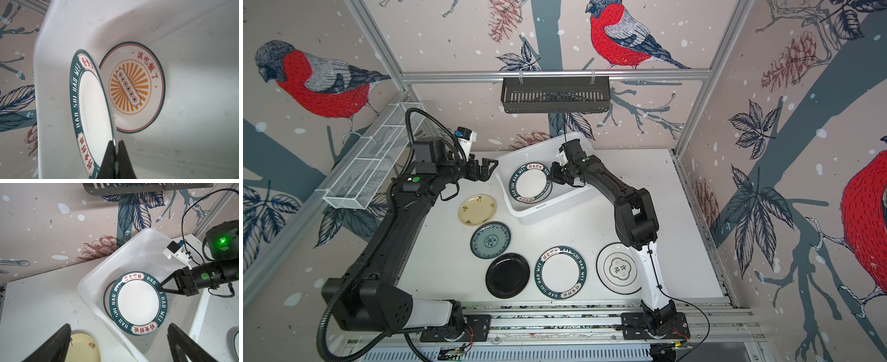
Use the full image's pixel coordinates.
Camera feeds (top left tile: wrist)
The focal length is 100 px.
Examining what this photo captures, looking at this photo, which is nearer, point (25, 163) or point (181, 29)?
point (181, 29)

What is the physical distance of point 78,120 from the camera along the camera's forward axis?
209mm

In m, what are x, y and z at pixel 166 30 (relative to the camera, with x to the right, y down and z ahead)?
(0.081, -0.095, 0.174)

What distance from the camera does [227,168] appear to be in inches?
5.22

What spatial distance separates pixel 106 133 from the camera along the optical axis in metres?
0.139

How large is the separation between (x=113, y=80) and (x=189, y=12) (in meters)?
0.168

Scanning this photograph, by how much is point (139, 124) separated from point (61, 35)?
8.70 inches

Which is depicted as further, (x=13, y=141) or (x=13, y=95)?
(x=13, y=141)

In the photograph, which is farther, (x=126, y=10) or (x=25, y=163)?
(x=25, y=163)

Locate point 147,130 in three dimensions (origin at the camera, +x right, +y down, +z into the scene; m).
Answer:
(0.055, 0.074, 0.199)

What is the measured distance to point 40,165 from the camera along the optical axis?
0.586 feet

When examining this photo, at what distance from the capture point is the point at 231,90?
0.128 m

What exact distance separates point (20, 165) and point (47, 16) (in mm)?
729

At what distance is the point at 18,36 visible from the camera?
0.417 meters

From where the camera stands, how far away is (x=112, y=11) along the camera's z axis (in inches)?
6.20

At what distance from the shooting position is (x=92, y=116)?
0.549 ft

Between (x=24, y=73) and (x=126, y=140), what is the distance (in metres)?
0.546
